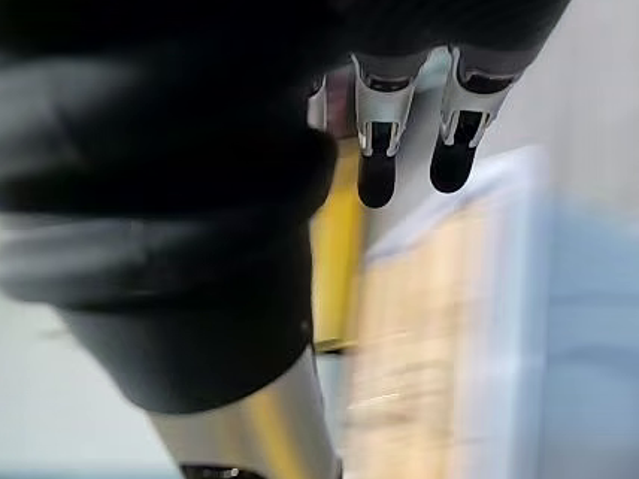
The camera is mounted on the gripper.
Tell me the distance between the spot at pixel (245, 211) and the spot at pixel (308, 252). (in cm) 1.9 cm
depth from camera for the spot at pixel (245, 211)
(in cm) 6.2 cm
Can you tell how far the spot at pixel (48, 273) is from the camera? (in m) 0.064 m
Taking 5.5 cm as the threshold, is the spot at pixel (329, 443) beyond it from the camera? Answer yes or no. yes
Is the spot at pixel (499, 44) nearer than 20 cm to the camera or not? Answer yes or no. yes
